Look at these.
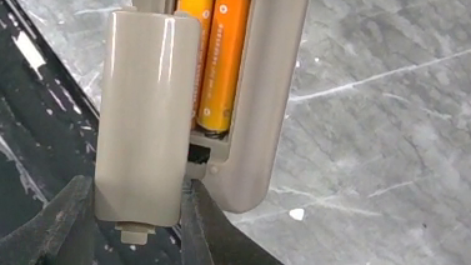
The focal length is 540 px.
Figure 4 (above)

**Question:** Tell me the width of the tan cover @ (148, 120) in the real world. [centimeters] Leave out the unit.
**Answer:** 2.4

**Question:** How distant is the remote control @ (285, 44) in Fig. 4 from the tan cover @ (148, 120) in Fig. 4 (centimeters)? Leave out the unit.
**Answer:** 4.2

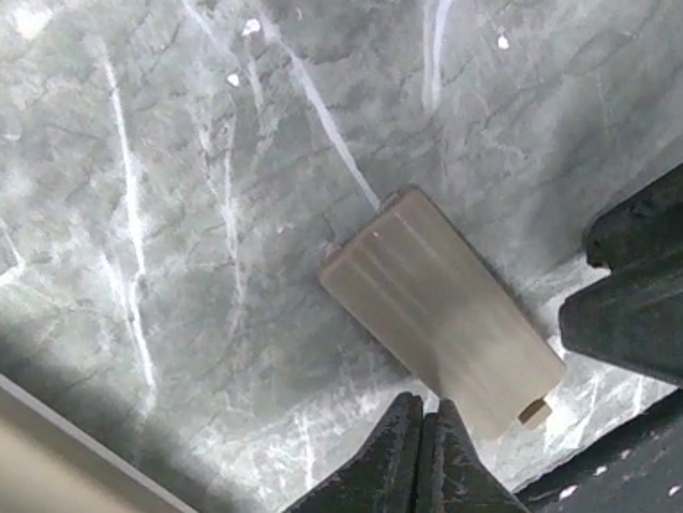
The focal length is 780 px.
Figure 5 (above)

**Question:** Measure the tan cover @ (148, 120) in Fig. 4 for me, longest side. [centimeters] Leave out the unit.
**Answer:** 6.3

